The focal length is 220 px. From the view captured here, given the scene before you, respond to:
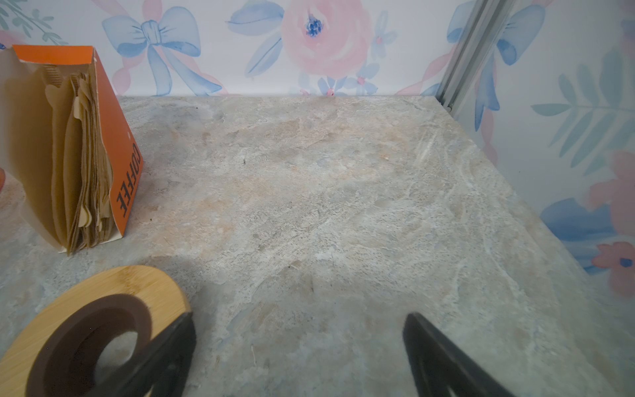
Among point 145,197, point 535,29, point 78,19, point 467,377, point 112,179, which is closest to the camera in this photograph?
point 467,377

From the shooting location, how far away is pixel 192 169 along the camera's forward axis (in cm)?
26.6

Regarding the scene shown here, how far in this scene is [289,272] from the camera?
0.188 m

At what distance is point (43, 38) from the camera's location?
0.348 metres

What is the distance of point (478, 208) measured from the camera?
9.20 inches

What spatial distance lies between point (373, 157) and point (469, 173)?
114 millimetres

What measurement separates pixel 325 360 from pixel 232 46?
0.421 meters

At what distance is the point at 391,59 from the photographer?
38.8 cm

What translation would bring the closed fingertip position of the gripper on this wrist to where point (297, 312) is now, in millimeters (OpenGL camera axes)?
(-2, -31, -75)

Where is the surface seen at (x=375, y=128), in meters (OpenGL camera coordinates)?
(0.109, 0.096, -0.326)

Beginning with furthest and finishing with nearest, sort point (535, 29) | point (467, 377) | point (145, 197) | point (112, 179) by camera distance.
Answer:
point (535, 29), point (145, 197), point (112, 179), point (467, 377)

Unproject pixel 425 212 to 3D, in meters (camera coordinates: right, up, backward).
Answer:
(0.129, -0.014, -0.230)

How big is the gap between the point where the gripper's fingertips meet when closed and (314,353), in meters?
0.077

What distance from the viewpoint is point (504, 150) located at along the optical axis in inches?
12.82

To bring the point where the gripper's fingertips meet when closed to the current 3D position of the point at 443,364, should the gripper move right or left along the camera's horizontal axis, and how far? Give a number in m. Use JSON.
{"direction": "right", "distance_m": 0.047}

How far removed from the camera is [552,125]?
0.874 feet

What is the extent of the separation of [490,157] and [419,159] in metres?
0.163

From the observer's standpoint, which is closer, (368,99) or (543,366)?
(543,366)

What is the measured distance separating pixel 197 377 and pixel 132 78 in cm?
48.2

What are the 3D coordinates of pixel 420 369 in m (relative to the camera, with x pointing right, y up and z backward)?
(0.046, -0.061, -0.085)

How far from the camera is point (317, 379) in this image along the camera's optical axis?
14.3 cm

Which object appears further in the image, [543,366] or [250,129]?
[250,129]

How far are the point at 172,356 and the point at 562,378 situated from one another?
23.4 cm

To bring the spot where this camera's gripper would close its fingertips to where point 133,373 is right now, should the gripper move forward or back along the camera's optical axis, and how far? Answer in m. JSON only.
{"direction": "back", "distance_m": 0.036}

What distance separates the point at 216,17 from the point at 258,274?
1.199 feet

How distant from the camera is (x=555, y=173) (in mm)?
265

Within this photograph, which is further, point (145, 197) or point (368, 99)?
point (368, 99)
